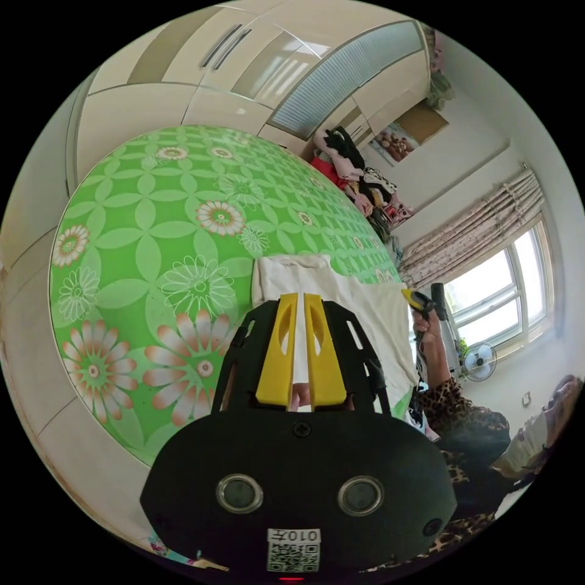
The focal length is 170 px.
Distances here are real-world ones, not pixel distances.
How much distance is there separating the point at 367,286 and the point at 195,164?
1.769ft

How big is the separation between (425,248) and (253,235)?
212.2 centimetres

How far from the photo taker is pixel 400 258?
182.0cm

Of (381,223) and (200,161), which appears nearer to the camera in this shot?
(200,161)

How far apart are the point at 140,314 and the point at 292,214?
377mm

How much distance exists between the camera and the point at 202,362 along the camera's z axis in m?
0.161

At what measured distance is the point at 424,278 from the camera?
1.732 metres

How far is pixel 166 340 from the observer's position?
5.76 inches

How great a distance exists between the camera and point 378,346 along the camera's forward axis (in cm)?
38.3

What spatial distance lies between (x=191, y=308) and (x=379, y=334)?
42.3 cm

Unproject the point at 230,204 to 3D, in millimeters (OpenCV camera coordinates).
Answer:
(-118, -175, 280)

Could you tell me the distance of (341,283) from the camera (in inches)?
15.00

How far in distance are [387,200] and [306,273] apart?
1.941 meters

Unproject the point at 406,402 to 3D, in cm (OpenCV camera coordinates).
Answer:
(33.6, 31.0, 38.5)

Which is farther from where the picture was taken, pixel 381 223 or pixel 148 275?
pixel 381 223

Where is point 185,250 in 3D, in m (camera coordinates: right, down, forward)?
(-0.145, -0.064, 0.196)

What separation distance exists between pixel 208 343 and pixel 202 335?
1.2 centimetres

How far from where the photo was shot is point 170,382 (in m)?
0.133

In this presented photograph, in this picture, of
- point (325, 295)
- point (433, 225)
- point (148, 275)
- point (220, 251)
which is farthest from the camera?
point (433, 225)

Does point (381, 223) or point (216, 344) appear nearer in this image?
point (216, 344)

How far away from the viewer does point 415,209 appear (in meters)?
1.656

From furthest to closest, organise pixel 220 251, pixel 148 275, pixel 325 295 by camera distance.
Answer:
pixel 325 295
pixel 220 251
pixel 148 275

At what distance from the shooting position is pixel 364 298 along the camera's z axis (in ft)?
1.377
